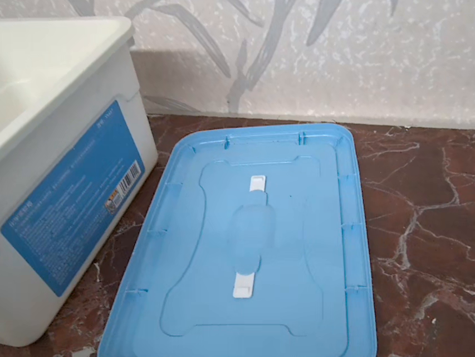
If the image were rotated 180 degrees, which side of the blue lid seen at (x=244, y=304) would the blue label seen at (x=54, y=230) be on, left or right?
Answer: Right
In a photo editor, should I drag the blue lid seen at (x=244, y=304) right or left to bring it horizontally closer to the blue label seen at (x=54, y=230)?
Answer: Left
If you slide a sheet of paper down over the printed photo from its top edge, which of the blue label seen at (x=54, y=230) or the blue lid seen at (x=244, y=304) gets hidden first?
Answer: The blue label
